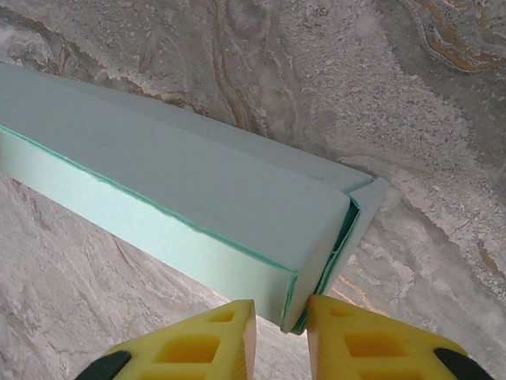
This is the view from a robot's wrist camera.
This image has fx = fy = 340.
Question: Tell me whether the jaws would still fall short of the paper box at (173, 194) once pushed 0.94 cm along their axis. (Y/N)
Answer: Y

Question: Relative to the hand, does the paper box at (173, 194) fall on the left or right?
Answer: From what I can see, left.

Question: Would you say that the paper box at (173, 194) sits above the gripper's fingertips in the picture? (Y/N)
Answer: Y.

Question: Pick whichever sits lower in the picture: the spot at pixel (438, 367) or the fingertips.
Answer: The spot at pixel (438, 367) is lower in the picture.

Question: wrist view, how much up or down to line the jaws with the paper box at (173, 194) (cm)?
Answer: Around 2.5 cm up, I think.

